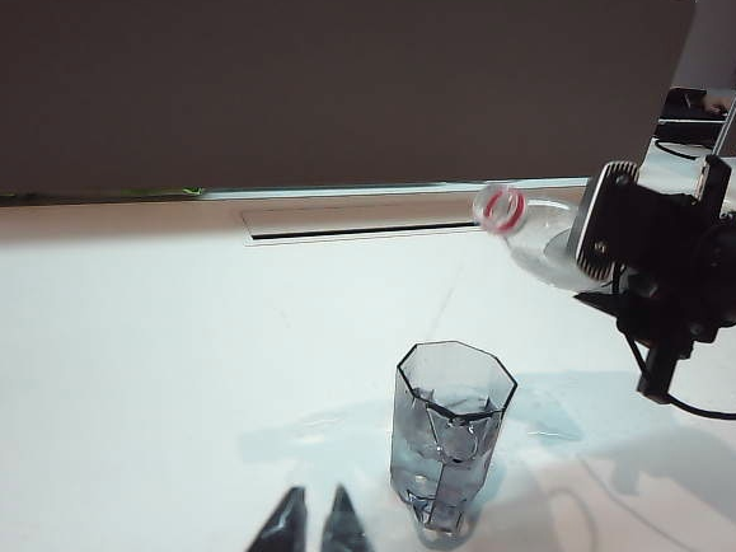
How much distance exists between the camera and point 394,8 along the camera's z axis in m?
0.770

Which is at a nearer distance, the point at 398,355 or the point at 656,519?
the point at 656,519

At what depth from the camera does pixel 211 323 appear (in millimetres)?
585

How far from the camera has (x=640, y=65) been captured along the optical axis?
0.955 meters

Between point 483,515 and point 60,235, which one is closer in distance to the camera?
point 483,515

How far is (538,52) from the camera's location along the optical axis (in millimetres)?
879

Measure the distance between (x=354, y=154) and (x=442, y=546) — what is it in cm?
61.4

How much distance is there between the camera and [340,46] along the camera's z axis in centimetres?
77.5

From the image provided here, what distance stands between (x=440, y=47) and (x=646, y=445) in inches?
23.17

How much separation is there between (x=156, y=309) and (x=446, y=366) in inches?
13.11

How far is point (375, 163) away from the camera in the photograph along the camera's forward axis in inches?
35.39

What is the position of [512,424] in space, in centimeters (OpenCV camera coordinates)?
(12.7, 13.0, 50.3)

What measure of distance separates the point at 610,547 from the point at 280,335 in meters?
0.339

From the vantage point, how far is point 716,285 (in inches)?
13.83

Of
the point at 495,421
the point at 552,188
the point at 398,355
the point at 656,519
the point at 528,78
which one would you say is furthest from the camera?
the point at 552,188

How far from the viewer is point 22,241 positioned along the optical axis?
0.691 meters

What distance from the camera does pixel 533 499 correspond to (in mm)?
434

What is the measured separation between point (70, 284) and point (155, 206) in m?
0.221

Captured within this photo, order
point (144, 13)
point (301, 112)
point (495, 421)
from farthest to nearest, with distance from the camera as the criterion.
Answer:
point (301, 112) → point (144, 13) → point (495, 421)

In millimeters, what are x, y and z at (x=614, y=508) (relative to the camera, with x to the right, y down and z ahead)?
(186, 175, 434)

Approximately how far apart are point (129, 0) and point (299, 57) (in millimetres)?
209

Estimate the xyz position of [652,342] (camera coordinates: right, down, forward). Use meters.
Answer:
(0.188, 0.044, 0.381)

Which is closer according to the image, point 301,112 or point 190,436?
point 190,436
